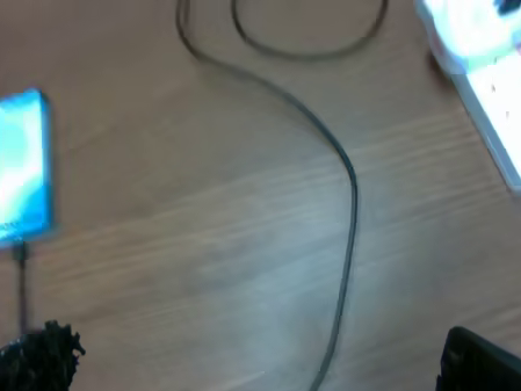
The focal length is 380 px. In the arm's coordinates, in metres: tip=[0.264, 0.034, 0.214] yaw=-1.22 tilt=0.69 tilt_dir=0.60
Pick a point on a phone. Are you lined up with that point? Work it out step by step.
Phone: at (17, 210)
Where the gripper would land, going straight down: (315, 314)
Gap right in the picture ≈ -0.295 m
Gap up in the picture ≈ 0.094 m
Picture right, in the arm's axes = (cos(yaw), sin(yaw)) = (cos(-1.22), sin(-1.22)) = (0.344, -0.939)
Picture up, in the arm's axes = (-sin(yaw), cos(yaw)) = (0.939, 0.344)
Move = gap right × picture right + gap up × picture up = -0.295 × (0.344, -0.939) + 0.094 × (0.939, 0.344) = (-0.013, 0.309) m
Target = tip + move = (0.264, 0.034) + (-0.013, 0.309) = (0.251, 0.343) m
Distance to move = √((-0.013)² + 0.309²) = 0.309 m
Lined up (within 0.02 m)? 0.309 ≥ 0.02, so no
